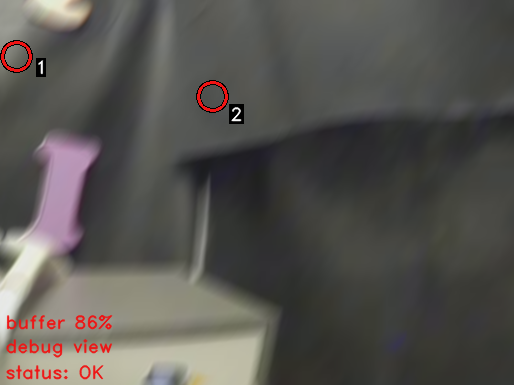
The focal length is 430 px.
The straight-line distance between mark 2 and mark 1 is 475 millimetres.
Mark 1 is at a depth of 861 millimetres.
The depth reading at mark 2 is 956 millimetres.
